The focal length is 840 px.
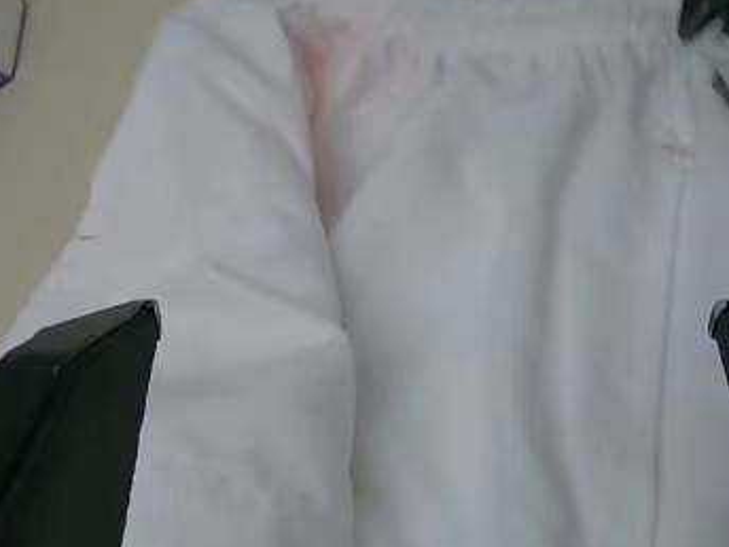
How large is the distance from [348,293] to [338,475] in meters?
0.063

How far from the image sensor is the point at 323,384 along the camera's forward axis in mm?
234

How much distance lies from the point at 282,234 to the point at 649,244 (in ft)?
0.383

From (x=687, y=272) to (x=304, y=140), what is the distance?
0.142 m

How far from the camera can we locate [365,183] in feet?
0.946

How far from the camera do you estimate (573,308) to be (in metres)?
0.232

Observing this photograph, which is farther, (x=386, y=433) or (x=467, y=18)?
(x=467, y=18)

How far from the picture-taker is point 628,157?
250mm

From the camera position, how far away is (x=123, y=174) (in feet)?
1.121

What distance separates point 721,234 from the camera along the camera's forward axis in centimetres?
22.3

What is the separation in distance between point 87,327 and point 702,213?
186 millimetres

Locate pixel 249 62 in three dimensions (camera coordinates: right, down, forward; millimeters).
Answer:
(-48, -87, 345)

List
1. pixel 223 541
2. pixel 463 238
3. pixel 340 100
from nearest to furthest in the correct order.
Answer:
1. pixel 223 541
2. pixel 463 238
3. pixel 340 100

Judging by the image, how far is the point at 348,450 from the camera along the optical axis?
0.229m

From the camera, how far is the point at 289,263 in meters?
0.268

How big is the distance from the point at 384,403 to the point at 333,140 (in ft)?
0.365

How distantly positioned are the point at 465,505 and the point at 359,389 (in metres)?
0.050

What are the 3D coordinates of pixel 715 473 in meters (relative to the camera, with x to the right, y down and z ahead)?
(0.081, 0.046, 0.192)

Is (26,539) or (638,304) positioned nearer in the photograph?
(26,539)

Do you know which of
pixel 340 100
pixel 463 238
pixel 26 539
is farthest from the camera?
pixel 340 100

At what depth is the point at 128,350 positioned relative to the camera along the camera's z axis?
0.094m

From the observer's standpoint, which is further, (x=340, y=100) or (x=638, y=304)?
(x=340, y=100)

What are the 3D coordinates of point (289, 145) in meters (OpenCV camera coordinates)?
(-0.028, -0.047, 0.304)
